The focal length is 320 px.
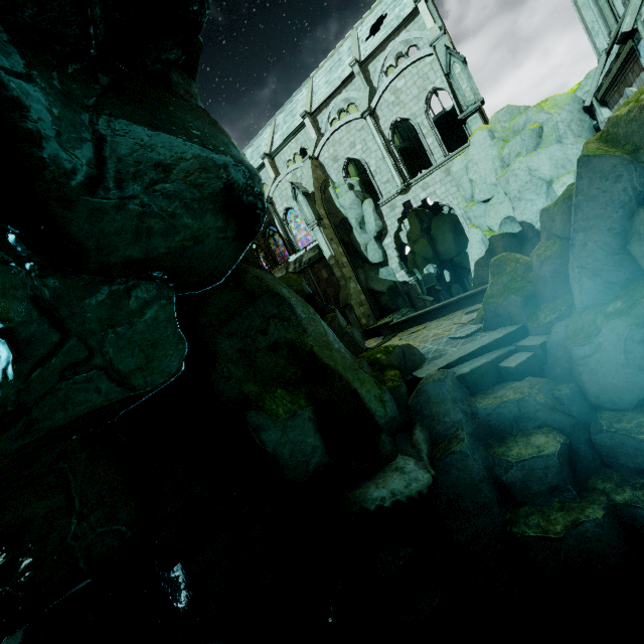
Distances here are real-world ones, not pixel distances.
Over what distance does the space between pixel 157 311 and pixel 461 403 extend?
7409 millimetres

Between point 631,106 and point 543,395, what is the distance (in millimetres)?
6657

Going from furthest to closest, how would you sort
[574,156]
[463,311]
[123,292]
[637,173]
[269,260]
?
[269,260] > [463,311] > [574,156] > [637,173] > [123,292]

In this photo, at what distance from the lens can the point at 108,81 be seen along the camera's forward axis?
513 centimetres

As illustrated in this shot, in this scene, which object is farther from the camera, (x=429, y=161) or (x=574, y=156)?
(x=429, y=161)

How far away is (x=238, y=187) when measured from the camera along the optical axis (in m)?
6.07

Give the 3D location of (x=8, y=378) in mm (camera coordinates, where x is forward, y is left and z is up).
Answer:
(3447, 3356, -609)

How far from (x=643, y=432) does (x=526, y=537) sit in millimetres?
3131

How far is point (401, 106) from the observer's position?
23250mm

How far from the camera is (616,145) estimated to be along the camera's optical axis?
23.1 feet

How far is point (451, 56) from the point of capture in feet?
56.2

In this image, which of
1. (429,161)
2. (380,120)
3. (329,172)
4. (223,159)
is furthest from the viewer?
(429,161)

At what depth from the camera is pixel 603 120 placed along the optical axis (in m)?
13.1

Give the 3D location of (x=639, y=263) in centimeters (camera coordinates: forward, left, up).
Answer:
(655, -645, 120)

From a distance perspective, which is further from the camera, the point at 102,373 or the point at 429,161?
the point at 429,161

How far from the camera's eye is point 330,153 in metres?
27.0

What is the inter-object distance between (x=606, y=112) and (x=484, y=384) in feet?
42.7

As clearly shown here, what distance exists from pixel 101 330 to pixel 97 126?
292cm

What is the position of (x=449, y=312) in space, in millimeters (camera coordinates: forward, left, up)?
(18422, -7282, 547)

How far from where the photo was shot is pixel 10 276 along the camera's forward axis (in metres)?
3.62

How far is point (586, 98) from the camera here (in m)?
13.8

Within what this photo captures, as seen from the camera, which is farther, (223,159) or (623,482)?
(623,482)

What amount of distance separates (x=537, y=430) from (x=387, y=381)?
3.65 meters
